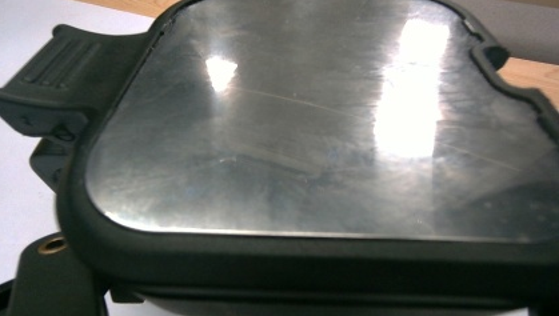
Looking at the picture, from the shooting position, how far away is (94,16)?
0.25 m

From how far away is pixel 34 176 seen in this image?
14.4 centimetres

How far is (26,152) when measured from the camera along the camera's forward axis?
15.5 centimetres

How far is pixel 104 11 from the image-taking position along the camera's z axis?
255mm

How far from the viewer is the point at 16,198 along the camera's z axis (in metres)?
0.14
